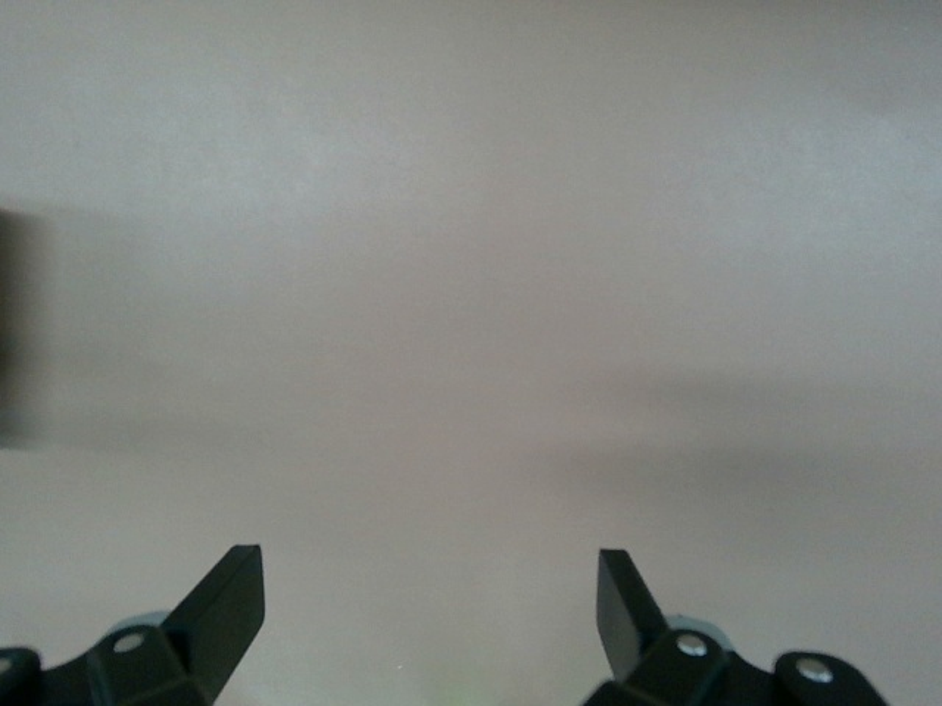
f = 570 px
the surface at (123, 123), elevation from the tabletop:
0.00 meters
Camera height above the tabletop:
0.56 meters
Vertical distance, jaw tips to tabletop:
0.41 meters
